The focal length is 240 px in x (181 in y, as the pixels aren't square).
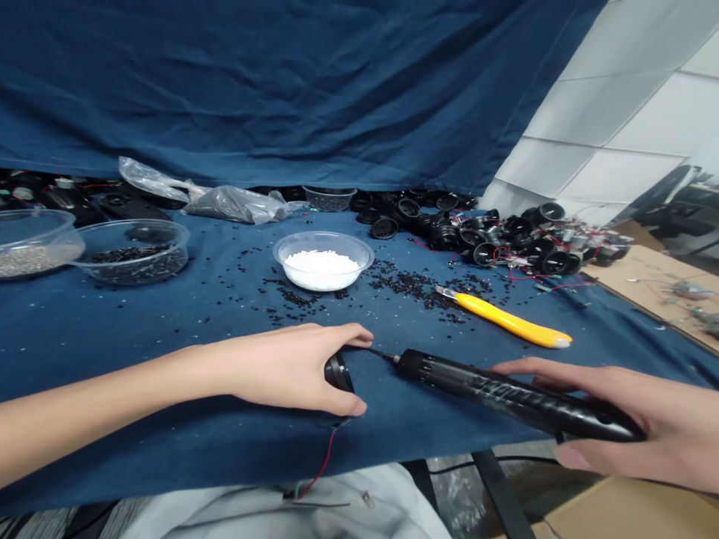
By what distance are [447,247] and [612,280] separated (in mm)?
319

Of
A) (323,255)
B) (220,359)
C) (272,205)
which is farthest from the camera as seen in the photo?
(272,205)

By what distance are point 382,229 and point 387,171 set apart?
242mm

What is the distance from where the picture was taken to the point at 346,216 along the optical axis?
58.9cm

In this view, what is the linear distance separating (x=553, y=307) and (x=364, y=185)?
0.52 metres

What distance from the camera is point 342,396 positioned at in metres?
0.17

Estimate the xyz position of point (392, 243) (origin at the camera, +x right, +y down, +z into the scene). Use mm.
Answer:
(67, -73, 504)

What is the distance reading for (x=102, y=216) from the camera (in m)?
0.39

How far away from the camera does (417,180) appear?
64.9cm

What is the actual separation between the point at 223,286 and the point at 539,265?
550 millimetres

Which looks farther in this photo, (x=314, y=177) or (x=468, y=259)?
(x=314, y=177)

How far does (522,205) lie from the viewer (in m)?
0.64

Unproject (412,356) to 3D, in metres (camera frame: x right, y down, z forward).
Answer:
(0.052, 0.114, 0.240)

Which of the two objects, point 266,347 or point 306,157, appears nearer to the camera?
point 266,347

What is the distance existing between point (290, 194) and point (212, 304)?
17.17 inches

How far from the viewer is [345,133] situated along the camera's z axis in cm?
53.9

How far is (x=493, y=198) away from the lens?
731 millimetres

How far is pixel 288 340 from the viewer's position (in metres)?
0.17

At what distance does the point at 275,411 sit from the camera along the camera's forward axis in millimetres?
201

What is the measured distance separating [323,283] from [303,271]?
0.119 ft

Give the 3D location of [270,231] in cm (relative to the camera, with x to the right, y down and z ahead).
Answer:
(-17.9, -10.1, 46.8)

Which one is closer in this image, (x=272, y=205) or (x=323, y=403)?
(x=323, y=403)

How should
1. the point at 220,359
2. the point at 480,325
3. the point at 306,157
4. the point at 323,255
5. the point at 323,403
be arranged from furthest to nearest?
the point at 306,157
the point at 323,255
the point at 480,325
the point at 323,403
the point at 220,359
